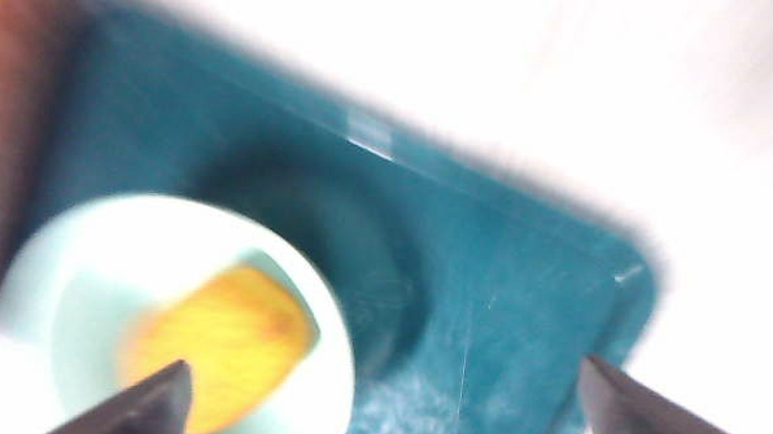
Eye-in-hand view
the bowl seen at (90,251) left/right of gripper: left
fingertip distance (the plate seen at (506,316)) (metres): 0.123
tool tip to the golden oval fruit (metres): 0.104
axial distance tip to the bowl (metres): 0.093
